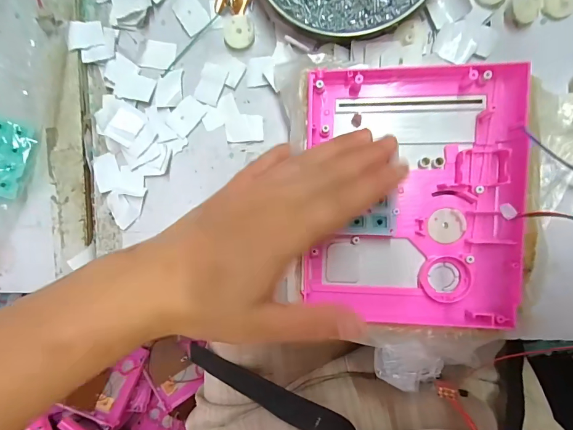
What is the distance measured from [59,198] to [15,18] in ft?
0.47

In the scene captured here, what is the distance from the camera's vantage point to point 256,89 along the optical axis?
0.929 ft

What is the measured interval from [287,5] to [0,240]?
0.29 meters

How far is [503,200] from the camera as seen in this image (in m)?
0.24

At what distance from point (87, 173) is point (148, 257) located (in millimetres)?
139

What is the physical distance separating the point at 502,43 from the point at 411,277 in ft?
0.59

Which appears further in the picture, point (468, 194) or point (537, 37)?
point (537, 37)

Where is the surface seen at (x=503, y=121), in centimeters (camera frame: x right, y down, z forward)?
(13.6, -5.8, 23.7)

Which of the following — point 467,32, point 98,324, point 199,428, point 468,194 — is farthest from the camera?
point 199,428

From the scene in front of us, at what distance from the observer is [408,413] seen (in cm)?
29.0

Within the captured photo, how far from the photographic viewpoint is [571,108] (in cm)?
26.1

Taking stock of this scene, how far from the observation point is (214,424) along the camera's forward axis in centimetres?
35.7

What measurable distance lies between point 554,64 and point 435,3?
0.10 meters

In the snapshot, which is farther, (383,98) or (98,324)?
(383,98)

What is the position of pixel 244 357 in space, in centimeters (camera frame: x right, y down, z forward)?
(-4.2, 14.0, 34.1)

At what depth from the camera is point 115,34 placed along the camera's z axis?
0.943 ft

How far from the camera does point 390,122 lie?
25.0 centimetres

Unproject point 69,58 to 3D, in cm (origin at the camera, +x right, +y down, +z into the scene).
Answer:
(-17.0, -12.1, 28.5)

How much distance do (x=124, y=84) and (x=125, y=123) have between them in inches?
1.26

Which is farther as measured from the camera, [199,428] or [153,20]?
[199,428]

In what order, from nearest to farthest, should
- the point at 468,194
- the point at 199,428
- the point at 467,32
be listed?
1. the point at 468,194
2. the point at 467,32
3. the point at 199,428

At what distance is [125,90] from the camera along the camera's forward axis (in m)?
0.28

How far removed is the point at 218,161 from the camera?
287 millimetres
